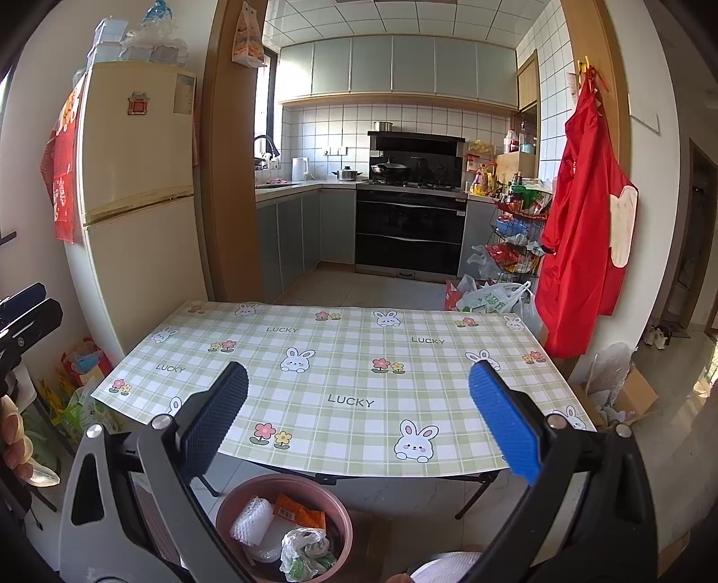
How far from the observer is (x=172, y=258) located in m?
0.83

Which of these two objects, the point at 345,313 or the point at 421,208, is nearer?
the point at 345,313

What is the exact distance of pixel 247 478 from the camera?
743mm

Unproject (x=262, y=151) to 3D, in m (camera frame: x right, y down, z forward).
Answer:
(-0.902, -1.263, 2.235)

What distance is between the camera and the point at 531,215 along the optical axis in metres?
1.39

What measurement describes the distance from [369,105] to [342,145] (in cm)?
51.6

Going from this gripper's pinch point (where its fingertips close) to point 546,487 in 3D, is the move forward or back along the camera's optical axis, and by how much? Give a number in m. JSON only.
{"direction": "back", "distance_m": 0.087}

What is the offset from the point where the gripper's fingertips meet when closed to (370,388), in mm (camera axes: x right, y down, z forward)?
(23, 183, 445)

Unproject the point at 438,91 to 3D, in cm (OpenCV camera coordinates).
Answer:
(67.8, -169.0, 187.3)

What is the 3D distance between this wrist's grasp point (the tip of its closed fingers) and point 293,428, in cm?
42.0

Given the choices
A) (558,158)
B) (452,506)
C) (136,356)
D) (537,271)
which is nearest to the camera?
(136,356)

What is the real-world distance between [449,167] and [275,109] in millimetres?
1843

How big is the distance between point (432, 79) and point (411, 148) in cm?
71.9

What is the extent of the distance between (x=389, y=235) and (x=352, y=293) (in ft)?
2.01

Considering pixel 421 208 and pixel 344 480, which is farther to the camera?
pixel 421 208

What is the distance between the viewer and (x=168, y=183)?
2.439ft

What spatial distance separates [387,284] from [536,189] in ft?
4.57

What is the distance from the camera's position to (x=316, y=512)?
455 millimetres

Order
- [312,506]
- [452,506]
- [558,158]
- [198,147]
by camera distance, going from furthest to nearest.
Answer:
[558,158], [198,147], [452,506], [312,506]

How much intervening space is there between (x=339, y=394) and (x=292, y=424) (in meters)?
0.12

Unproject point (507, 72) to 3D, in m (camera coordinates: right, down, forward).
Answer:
(1.310, -1.904, 1.610)

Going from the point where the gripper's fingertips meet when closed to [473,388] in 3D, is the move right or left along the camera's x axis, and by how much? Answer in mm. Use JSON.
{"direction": "right", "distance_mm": 50}

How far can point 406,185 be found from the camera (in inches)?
83.47

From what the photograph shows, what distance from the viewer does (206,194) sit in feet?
3.05

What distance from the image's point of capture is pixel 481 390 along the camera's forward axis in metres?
0.10

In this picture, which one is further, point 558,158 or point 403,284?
point 403,284

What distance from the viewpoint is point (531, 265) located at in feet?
4.90
